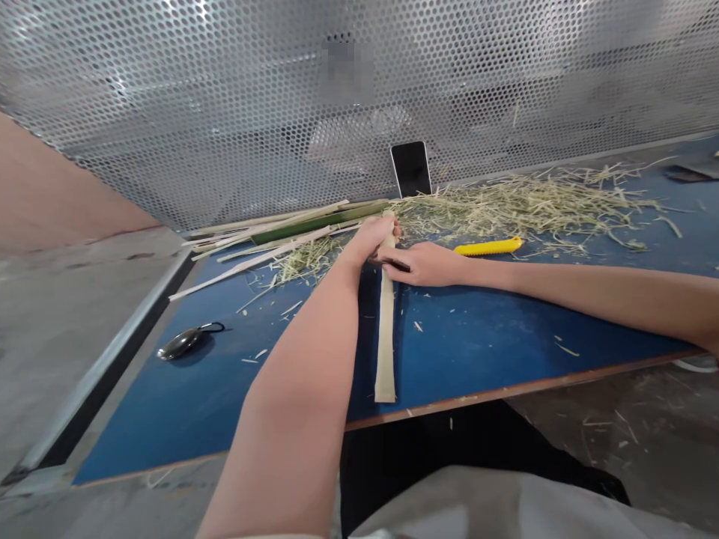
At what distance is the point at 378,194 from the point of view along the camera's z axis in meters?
0.606

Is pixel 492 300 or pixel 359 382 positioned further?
pixel 492 300

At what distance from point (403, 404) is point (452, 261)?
0.233 m

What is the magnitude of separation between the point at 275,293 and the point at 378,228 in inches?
9.43

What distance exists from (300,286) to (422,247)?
0.239m

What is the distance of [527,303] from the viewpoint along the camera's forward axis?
296 mm

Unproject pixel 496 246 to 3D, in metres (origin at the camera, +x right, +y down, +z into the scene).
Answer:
(0.241, -0.054, 0.380)

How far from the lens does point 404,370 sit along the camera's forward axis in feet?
0.883

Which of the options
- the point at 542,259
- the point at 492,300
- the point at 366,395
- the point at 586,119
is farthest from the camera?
the point at 586,119

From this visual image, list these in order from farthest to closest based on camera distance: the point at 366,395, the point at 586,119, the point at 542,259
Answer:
the point at 586,119
the point at 542,259
the point at 366,395

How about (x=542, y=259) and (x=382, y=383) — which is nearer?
(x=382, y=383)

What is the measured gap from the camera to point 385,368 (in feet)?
0.880

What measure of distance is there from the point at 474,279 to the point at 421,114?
1.626 ft

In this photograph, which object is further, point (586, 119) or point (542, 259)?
point (586, 119)

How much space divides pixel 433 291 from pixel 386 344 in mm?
129

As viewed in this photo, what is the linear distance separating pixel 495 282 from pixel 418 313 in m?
0.120

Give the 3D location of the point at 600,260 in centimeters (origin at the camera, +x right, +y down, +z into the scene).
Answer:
(37.9, -1.9, 32.2)

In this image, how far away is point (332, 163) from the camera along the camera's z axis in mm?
547

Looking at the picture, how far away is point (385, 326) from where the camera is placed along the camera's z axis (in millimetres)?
306

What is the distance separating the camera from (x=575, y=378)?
0.723ft

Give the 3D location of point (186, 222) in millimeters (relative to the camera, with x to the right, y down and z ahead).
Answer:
(-454, -166, 678)

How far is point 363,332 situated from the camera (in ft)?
1.056

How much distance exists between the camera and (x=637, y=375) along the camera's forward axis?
0.876 meters
